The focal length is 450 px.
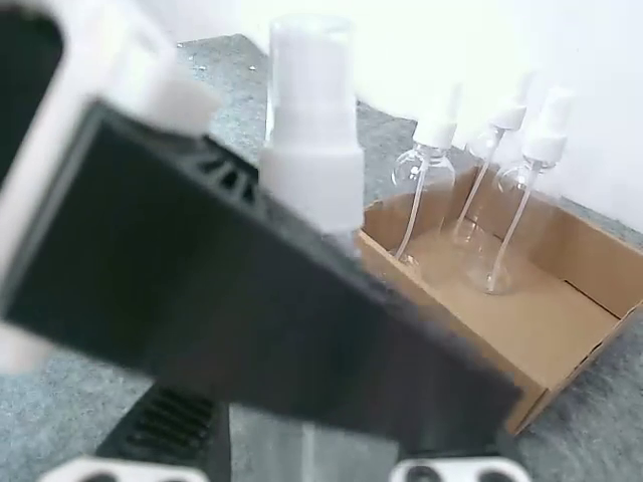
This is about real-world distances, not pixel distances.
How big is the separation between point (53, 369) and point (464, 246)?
31.1 cm

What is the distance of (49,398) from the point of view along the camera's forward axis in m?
0.253

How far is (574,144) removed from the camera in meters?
0.457

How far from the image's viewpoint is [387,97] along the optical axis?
1.926 ft

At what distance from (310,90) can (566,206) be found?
0.452m

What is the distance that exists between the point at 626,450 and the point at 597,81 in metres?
0.323

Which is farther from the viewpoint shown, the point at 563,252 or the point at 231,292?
the point at 563,252

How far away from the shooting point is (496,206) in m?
0.317

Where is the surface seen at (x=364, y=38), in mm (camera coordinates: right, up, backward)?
(42, 259, -578)

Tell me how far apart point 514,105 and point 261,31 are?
509 mm

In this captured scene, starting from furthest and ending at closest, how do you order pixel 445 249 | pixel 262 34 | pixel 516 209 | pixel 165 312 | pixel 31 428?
pixel 262 34 → pixel 445 249 → pixel 516 209 → pixel 31 428 → pixel 165 312

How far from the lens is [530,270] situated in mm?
378

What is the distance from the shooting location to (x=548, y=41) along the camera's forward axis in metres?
0.437

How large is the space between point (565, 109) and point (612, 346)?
0.577 feet

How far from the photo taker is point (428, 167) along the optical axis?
0.951 feet

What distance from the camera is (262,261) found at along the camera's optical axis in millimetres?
54

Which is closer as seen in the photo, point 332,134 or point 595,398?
point 332,134

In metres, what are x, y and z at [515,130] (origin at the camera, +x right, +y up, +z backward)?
(0.132, 0.080, -0.325)

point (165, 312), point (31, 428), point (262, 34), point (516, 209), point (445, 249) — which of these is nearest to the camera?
point (165, 312)

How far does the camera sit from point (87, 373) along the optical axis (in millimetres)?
267

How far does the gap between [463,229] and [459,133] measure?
18.6cm

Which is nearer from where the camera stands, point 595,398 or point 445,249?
point 595,398

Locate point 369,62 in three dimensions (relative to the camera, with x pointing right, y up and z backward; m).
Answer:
(0.049, 0.232, -0.587)
